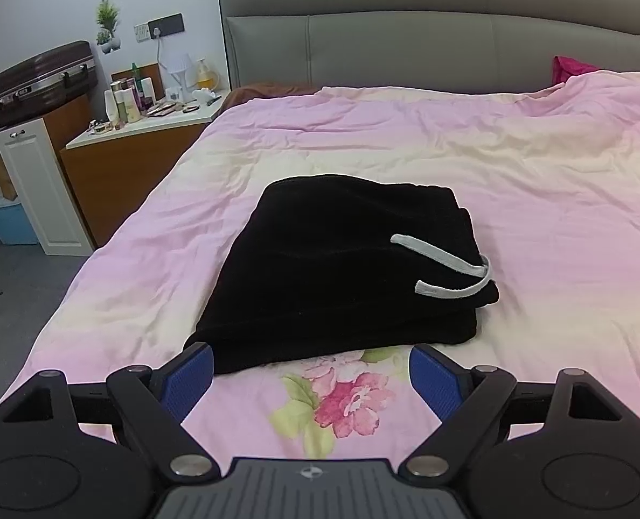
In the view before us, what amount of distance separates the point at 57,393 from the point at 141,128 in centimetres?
135.9

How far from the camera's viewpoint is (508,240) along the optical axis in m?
0.524

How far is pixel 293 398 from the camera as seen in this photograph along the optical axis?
35.5cm

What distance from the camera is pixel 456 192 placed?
63.6 cm

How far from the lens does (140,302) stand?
0.463 metres

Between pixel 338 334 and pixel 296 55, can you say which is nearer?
pixel 338 334

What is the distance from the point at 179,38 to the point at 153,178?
0.633 metres

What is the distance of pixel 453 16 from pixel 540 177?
2.622 feet

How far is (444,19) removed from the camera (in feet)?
3.599

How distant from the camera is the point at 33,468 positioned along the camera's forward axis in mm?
49

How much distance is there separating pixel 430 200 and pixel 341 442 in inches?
12.76

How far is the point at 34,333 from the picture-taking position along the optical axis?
3.951 ft

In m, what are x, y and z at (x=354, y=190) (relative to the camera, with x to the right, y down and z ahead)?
(0.046, -0.092, 0.524)

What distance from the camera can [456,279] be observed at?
1.312 feet

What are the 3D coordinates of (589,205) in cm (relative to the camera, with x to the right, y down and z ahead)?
(46.5, -9.2, 56.9)

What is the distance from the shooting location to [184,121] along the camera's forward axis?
3.966ft

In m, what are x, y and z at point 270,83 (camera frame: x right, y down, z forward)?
(-0.166, -0.600, 1.254)

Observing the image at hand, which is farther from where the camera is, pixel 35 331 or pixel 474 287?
pixel 35 331

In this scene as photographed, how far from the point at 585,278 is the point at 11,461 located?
0.564 m

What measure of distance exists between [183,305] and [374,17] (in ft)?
3.760

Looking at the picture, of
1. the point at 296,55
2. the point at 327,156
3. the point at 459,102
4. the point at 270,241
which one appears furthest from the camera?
the point at 296,55

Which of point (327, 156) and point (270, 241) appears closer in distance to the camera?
point (270, 241)

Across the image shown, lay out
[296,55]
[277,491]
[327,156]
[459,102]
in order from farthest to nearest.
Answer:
1. [296,55]
2. [459,102]
3. [327,156]
4. [277,491]
